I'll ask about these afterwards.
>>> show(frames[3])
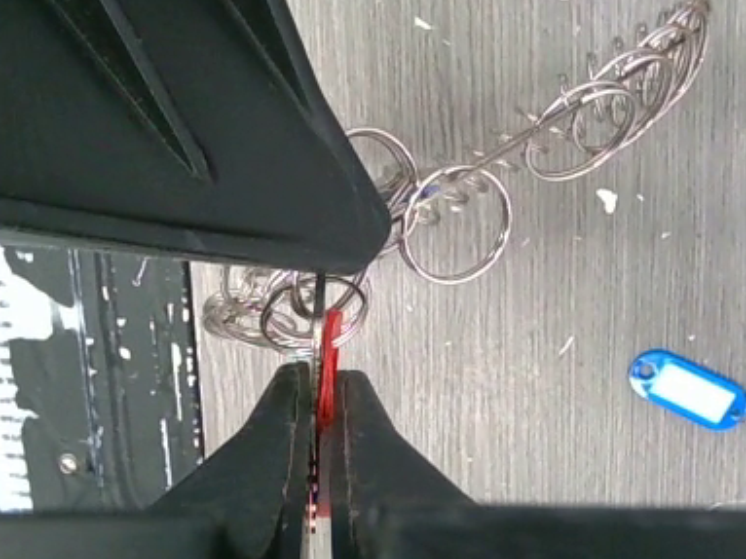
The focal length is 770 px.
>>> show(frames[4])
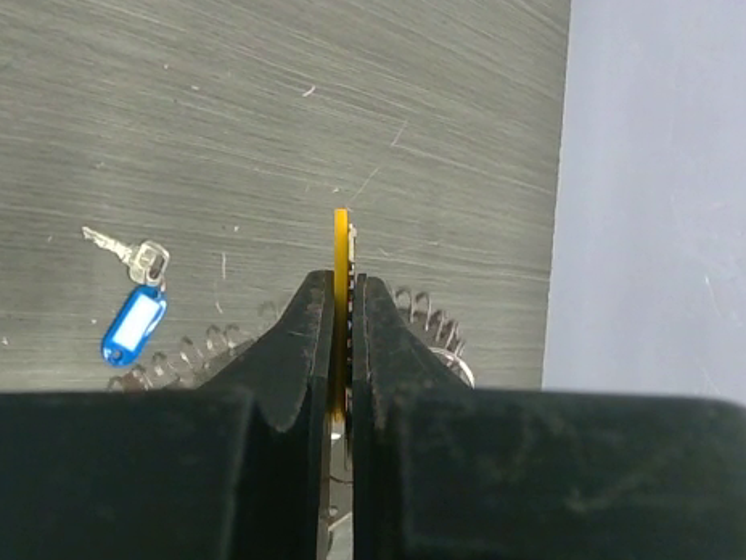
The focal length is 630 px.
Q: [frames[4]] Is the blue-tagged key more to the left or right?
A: Left.
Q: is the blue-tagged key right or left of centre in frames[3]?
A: Right.
